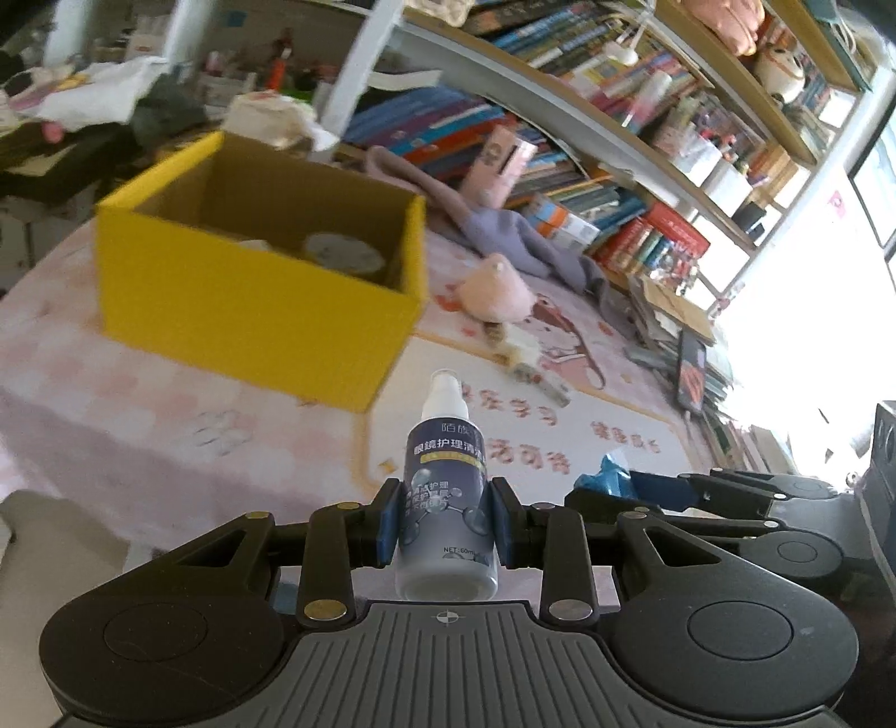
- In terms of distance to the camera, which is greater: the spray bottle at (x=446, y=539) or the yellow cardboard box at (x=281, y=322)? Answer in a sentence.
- Depth comparison of the spray bottle at (x=446, y=539) and the yellow cardboard box at (x=281, y=322): the farther is the yellow cardboard box.
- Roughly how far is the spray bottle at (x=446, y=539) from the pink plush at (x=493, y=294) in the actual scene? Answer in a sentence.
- Measured in 3D, the distance from the spray bottle at (x=446, y=539) to the pink plush at (x=493, y=294) is 0.405 meters.
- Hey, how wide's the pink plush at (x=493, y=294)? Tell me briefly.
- The pink plush at (x=493, y=294) is roughly 0.078 meters across.
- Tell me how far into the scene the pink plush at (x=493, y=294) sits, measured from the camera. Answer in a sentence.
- From the viewpoint of this photo, the pink plush at (x=493, y=294) is 0.487 meters away.
